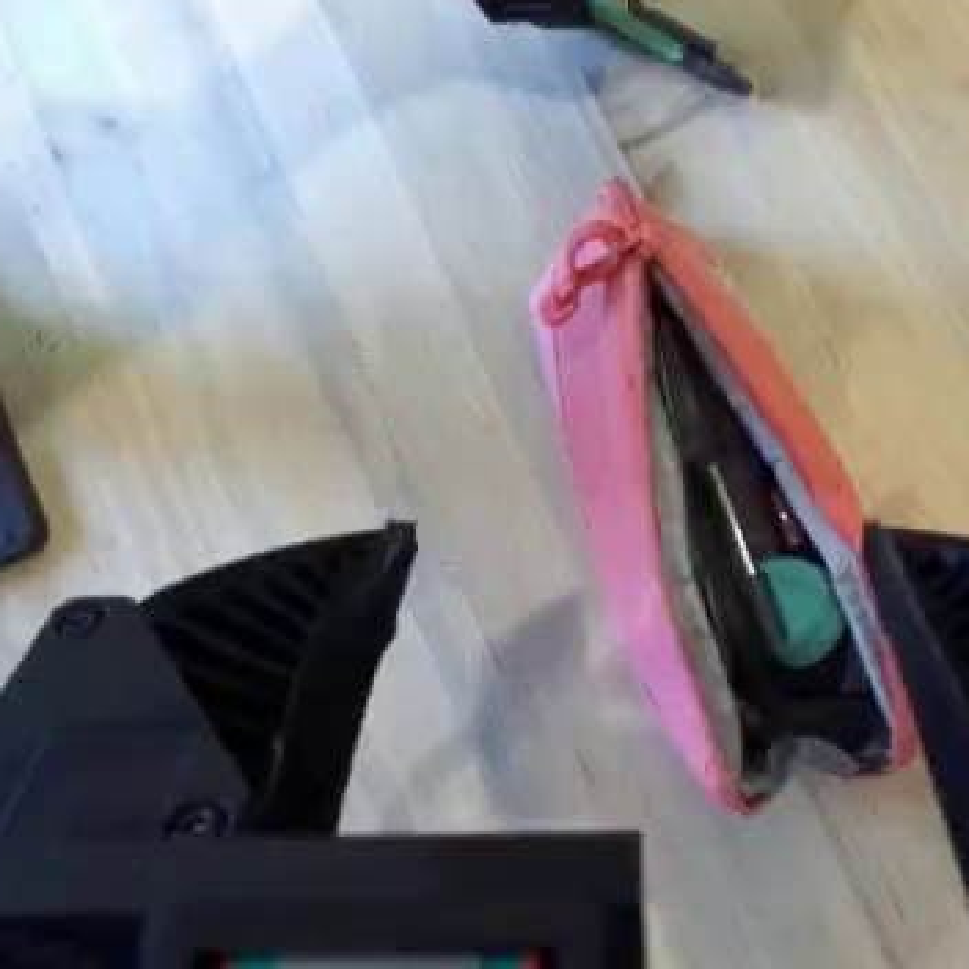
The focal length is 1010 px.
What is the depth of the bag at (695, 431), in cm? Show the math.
True span ≈ 20.8 cm
Opposite edges: (621, 183), (792, 755)
Span in the image = √((792 − 621)² + (755 − 183)²) = 597 px
Depth = focal length × true span / span in the image = 1010 × 20.8 / 597 = 35.2 cm
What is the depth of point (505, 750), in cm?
40.3
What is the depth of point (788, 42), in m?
0.436
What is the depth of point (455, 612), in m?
0.412
